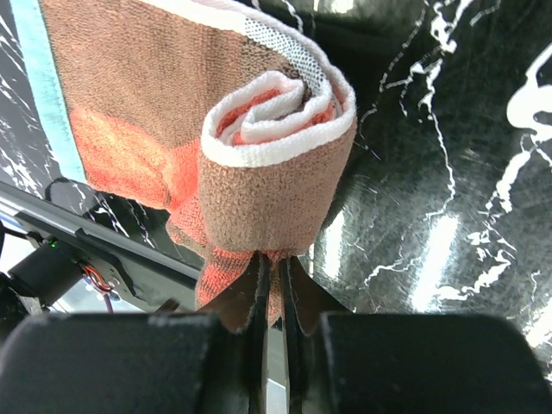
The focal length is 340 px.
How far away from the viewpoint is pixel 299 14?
118mm

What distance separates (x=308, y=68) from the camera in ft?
0.360

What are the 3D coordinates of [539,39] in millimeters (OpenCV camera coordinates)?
(71, -47, 92)

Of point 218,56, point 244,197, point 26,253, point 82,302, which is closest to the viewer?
point 244,197

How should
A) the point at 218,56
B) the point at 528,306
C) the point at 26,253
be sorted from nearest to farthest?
the point at 218,56 → the point at 528,306 → the point at 26,253

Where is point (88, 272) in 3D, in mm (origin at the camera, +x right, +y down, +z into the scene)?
(-241, 78, 422)

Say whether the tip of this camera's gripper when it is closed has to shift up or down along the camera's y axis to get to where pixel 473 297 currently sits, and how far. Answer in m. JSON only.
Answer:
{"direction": "down", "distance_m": 0.022}

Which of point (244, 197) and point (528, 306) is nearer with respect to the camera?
point (244, 197)

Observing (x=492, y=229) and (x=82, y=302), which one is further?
(x=82, y=302)

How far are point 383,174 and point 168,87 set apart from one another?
0.329ft

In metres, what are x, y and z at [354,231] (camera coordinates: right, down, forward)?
(0.038, 0.011, 0.173)

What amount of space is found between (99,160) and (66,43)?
66 mm

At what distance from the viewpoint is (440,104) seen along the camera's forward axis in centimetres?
11.5

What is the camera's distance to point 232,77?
0.130m

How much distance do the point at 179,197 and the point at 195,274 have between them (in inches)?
5.43

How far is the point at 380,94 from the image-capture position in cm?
12.2

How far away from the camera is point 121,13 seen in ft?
0.435

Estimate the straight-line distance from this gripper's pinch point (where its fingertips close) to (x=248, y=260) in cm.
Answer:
2.3

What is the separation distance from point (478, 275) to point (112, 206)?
0.281 metres

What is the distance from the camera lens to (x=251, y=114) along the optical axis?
102mm

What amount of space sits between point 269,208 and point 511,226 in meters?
0.095

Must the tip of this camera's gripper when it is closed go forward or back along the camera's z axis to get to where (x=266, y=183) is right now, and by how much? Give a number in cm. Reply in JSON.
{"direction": "back", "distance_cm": 4.6}

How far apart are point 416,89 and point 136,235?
0.277 metres

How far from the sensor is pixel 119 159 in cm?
19.3

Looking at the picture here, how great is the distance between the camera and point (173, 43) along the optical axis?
0.131m

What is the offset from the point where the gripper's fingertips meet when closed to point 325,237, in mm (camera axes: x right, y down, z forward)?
(27, -5, 37)

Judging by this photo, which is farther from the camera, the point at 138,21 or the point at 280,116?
the point at 138,21
